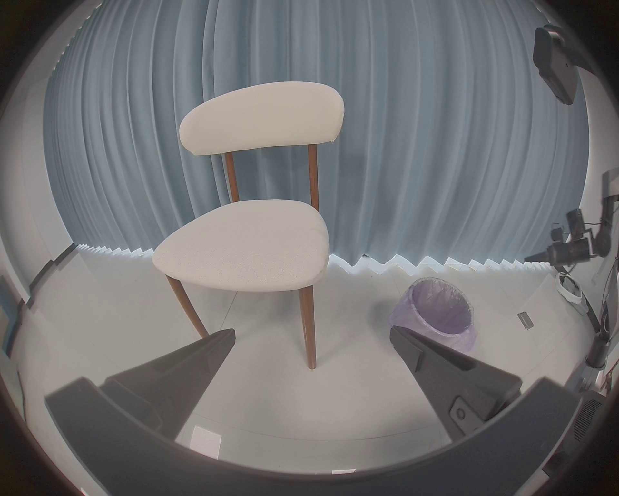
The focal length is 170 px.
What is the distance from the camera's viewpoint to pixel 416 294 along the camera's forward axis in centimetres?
47.8

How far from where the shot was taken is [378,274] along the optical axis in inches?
33.77

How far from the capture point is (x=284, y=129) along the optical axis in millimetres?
391

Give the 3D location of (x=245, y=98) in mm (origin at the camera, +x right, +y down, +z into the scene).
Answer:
(-171, -400, 336)

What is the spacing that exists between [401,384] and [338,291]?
0.467 m

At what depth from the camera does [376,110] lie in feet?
1.531

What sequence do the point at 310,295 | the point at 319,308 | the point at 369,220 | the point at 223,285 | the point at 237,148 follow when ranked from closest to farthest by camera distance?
the point at 223,285, the point at 310,295, the point at 237,148, the point at 319,308, the point at 369,220

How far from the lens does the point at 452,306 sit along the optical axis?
1.425ft

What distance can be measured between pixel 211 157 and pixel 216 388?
85.8 centimetres

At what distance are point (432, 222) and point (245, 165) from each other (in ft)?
2.882

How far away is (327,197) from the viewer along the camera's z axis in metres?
0.719

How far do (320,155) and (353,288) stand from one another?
0.606 metres

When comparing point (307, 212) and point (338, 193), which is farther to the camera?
point (338, 193)

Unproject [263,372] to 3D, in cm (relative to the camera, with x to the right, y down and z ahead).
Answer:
(-15.5, 42.2, 47.7)

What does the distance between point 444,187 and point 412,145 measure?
24.7 centimetres

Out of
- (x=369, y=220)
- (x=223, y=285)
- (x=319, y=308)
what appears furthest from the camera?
(x=369, y=220)

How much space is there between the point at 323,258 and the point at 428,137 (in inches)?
28.44

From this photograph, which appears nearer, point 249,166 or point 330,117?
point 330,117

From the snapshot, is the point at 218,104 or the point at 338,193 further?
the point at 338,193

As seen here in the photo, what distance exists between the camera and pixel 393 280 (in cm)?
81.7

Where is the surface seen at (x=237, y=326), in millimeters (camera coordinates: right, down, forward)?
(-295, 320, 618)

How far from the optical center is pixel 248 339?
1.878 feet

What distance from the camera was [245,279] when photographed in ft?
0.812
